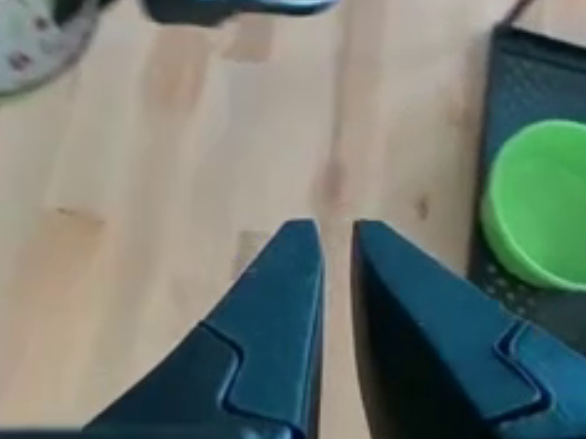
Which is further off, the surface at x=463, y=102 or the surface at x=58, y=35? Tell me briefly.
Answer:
My answer is the surface at x=463, y=102.
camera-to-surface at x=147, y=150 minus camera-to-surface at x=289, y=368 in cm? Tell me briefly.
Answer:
The surface at x=147, y=150 is farther by 49.1 cm.
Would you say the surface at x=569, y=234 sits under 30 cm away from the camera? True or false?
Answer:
False
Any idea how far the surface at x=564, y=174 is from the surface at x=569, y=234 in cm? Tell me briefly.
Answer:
Roughly 4.5 cm.
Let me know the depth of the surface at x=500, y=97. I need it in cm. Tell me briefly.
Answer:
62.8 cm.
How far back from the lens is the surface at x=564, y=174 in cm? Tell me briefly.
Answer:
The depth is 60.1 cm.
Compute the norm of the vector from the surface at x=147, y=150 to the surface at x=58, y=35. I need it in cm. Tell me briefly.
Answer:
roughly 14.5 cm
